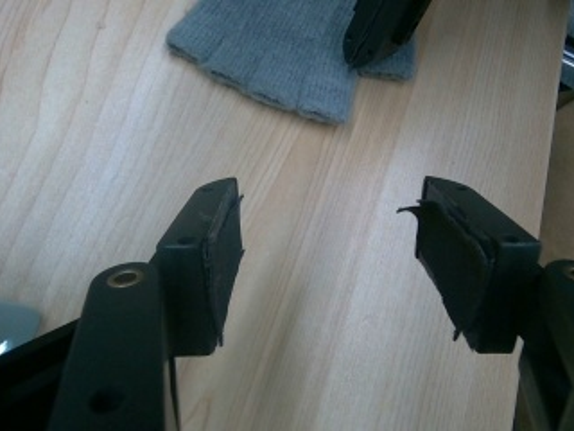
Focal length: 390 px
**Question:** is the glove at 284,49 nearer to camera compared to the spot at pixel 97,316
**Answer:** No

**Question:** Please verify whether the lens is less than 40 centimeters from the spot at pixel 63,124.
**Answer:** Yes

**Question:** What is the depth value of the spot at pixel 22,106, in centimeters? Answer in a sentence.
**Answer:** Looking through the camera, the spot at pixel 22,106 is about 17.0 centimeters away.

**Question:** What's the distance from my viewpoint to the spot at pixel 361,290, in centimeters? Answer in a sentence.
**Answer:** The spot at pixel 361,290 is at a depth of 16.7 centimeters.

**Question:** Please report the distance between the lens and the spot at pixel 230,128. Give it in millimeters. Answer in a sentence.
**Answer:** The range from the camera to the spot at pixel 230,128 is 180 millimeters.

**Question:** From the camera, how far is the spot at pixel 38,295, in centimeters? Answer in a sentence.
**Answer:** The distance from the camera to the spot at pixel 38,295 is 15.1 centimeters.

